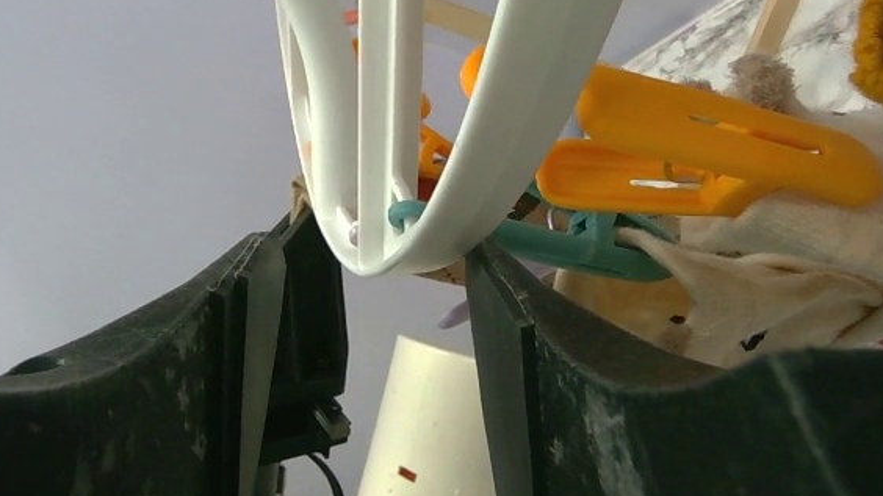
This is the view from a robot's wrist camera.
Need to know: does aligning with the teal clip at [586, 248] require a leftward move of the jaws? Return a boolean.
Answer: false
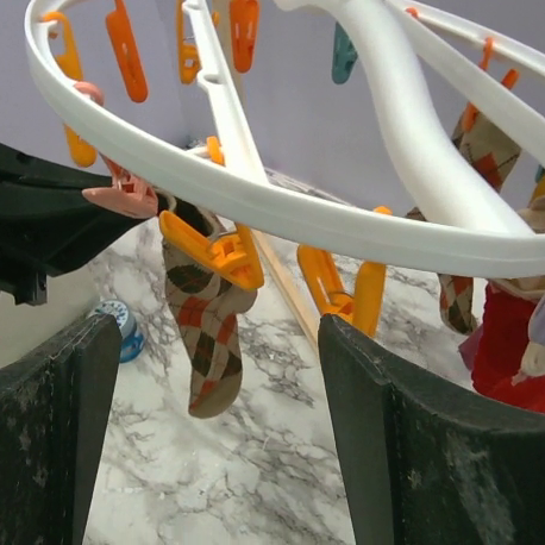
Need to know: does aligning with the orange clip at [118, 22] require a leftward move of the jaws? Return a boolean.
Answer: true
